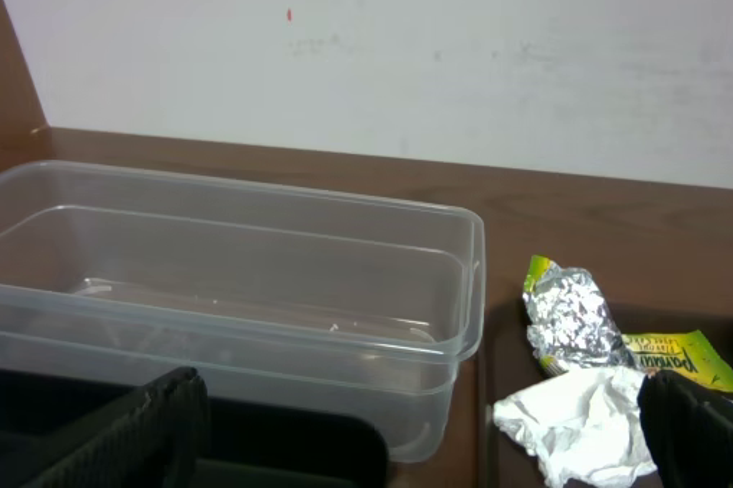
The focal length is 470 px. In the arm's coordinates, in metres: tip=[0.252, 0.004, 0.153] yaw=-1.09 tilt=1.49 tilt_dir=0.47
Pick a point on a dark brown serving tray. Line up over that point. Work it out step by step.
Dark brown serving tray: at (509, 367)
Going straight down, the gripper lands: below the image
Error right in the image: about 0.071 m
Error up in the image: about 0.160 m
Image right, in the arm's axes = (cos(yaw), sin(yaw)) = (cos(-1.09), sin(-1.09)) = (0.462, -0.887)
Image up, in the arm's axes = (-sin(yaw), cos(yaw)) = (0.887, 0.462)
Move = error right * image right + error up * image up = 0.071 * (0.462, -0.887) + 0.160 * (0.887, 0.462) = (0.175, 0.011) m
New position = tip + move = (0.252, 0.004) + (0.175, 0.011) = (0.427, 0.015) m
Length of the move = sqrt(0.175^2 + 0.011^2) = 0.175 m
Lined up before moving (within 0.02 m)? 0.175 >= 0.02, so no
